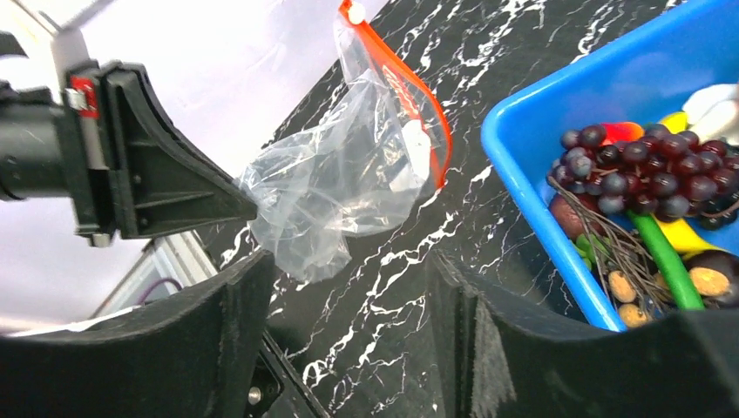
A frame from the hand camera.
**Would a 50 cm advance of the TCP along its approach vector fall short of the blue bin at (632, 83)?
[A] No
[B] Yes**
A

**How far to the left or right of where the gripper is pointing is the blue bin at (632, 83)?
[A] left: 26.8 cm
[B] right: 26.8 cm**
B

